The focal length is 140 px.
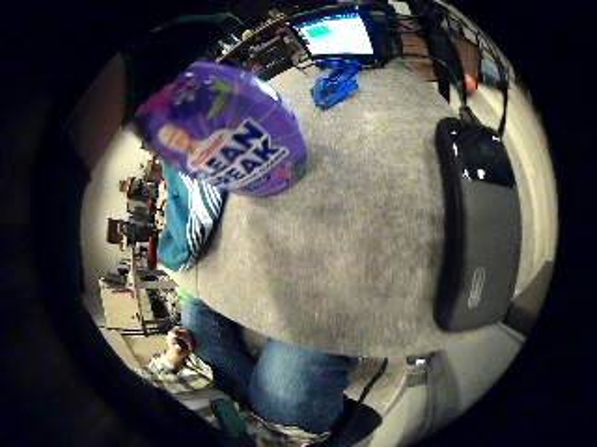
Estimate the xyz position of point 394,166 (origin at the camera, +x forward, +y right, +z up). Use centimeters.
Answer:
(10.7, 8.1, 4.3)

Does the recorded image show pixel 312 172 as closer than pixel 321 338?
No

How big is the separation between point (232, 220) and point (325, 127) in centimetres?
16.9

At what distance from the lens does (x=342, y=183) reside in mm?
127

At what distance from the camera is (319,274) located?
0.381 feet

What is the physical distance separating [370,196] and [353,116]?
0.105 metres

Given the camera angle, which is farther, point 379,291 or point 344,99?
point 344,99

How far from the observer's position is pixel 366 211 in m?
0.111

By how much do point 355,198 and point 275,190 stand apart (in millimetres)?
75

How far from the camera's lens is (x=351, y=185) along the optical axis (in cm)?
12.2

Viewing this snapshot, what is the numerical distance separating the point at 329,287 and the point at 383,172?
111 millimetres

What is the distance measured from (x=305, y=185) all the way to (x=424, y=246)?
0.122m

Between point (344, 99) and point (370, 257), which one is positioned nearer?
point (370, 257)

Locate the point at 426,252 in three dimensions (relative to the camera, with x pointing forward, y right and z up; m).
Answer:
(0.081, 0.092, -0.028)

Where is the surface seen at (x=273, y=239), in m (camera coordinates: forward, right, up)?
(0.146, -0.031, -0.026)

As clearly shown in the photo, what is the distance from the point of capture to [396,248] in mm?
93

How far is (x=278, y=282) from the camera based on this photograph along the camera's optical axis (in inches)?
5.17

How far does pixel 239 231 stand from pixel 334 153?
144 mm

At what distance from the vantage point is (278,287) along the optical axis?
130 millimetres

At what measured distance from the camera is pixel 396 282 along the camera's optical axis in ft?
0.285

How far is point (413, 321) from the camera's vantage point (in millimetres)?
71
